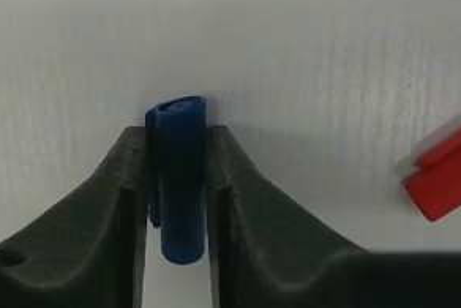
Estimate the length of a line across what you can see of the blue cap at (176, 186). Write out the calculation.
Real span: about 4.0 cm
Edges: (176, 100), (176, 262)
Span in pixels = 262 - 100 = 162 px
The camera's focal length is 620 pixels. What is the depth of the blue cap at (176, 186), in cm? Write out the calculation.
Depth = focal length * real span / span in pixels = 620 * 4.0 / 162 = 15.3 cm
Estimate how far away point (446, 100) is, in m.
0.144
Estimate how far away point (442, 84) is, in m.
0.143
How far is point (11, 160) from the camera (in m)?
0.155
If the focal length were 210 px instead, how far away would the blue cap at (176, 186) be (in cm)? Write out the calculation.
Depth = focal length * real span / span in pixels = 210 * 4.0 / 162 = 5.2 cm
